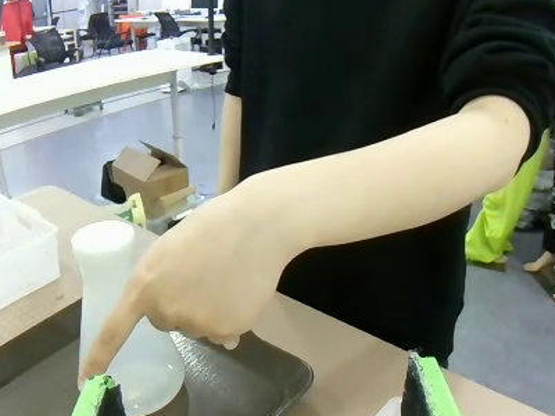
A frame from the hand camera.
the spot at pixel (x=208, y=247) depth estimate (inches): 10.9
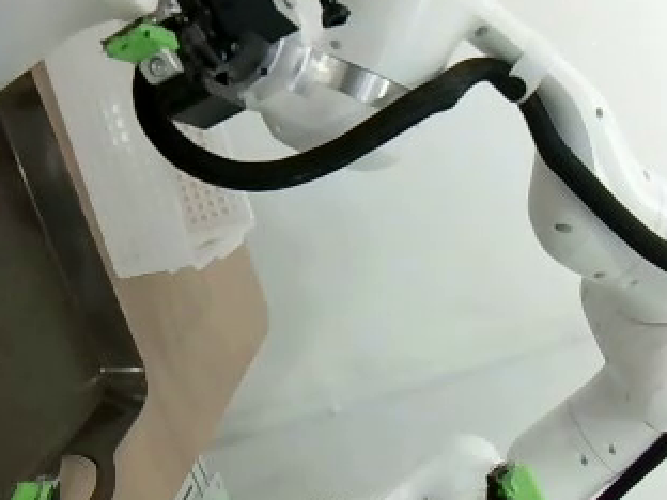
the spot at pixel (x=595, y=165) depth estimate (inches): 18.9
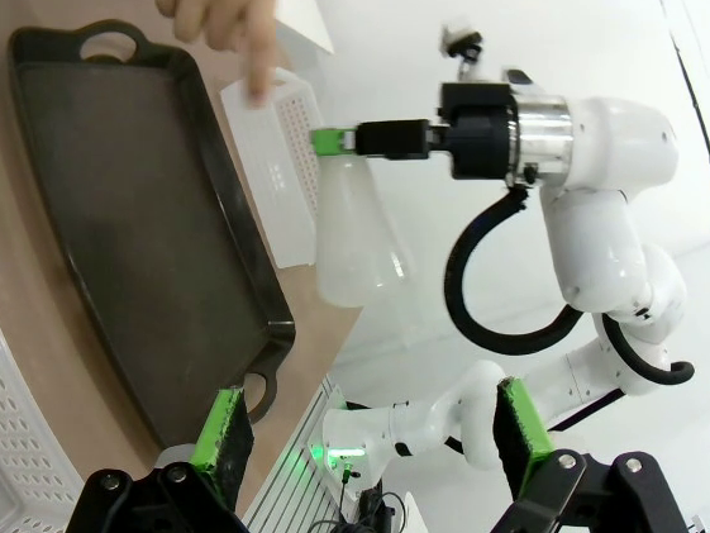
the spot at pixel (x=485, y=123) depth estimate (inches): 14.4
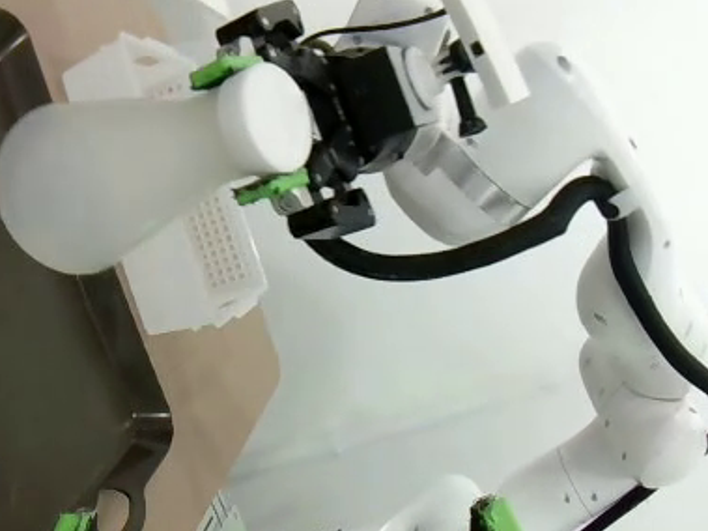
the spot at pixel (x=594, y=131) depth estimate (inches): 16.0
